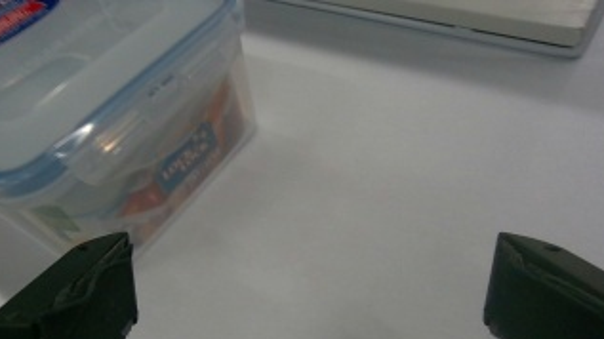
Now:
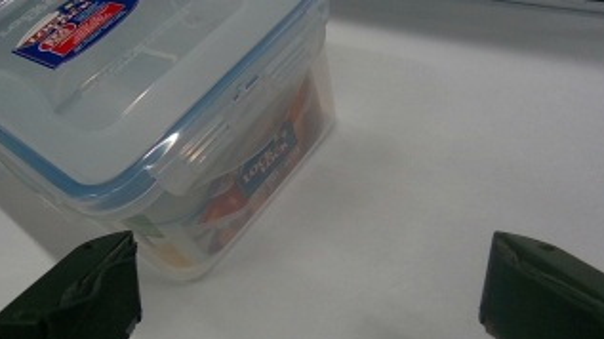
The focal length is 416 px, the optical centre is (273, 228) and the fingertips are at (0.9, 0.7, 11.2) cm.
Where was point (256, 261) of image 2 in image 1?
[178, 258]
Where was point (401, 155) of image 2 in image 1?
[319, 159]
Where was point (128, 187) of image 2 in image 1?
[38, 175]
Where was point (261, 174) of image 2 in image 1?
[182, 172]
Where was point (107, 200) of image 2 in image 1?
[15, 187]
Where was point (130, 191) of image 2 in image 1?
[40, 178]
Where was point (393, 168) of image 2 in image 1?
[315, 171]
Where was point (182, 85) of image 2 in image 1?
[101, 84]
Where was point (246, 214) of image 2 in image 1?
[167, 211]
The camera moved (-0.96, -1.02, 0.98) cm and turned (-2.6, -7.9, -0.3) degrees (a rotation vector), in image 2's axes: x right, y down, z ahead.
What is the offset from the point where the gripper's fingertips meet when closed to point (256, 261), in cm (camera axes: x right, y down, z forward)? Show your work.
Same point in image 1: (178, 258)
Lens distortion: small
Without the rotation = (178, 258) rotated by (2.6, 7.9, 0.3) degrees = (237, 238)
Parallax in y = 238 − 261 = -23 px
Pixels from centre = 238 − 228 = 10 px
Depth = (focal length × move down − pixels from centre × move ahead) / parallax = (416 × (-1.02) − 10 × 0.98) / (-23) = (-424.32 − 9.8) / (-23) = -434.12 / (-23) = 18.9 cm
Right of the camera = (x − centre x) × depth / focal length = (256 − 273) × 18.9 / 416 = -0.8 cm
Down from the camera = (y − centre y) × depth / focal length = (261 − 228) × 18.9 / 416 = 1.5 cm
Offset = (right, down, depth) − fingertips = (-0.8, 1.5, 18.9) − (0.9, 0.7, 11.2) = (-1.7, 0.8, 7.7) cm
Between the fingers? no
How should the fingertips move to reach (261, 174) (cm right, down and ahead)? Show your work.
Same point in image 1: (182, 172)
Lens distortion: small
Without the rotation = (182, 172) rotated by (2.6, 7.9, 0.3) degrees = (241, 154)
Parallax in x = 241 − 261 = -20 px
Pixels from centre = 241 − 273 = -32 px
Depth = (focal length × move right − pixels from centre × move ahead) / parallax = (416 × (-0.96) − (-32) × 0.98) / (-20) = (-399.36 − (-31.36)) / (-20) = -368 / (-20) = 18.4 cm
Right of the camera = (x − centre x) × depth / focal length = (261 − 273) × 18.4 / 416 = -0.5 cm
Down from the camera = (y − centre y) × depth / focal length = (174 − 228) × 18.4 / 416 = -2.4 cm
Offset = (right, down, depth) − fingertips = (-0.5, -2.4, 18.4) − (0.9, 0.7, 11.2) = (-1.4, -3.1, 7.2) cm
Between the fingers? no
